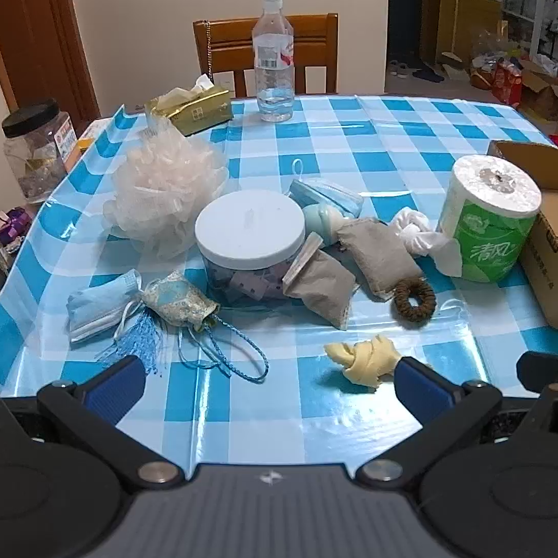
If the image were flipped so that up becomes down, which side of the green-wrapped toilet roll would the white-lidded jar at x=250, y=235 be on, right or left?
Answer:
Left.
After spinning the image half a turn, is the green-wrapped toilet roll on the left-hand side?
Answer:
Yes.
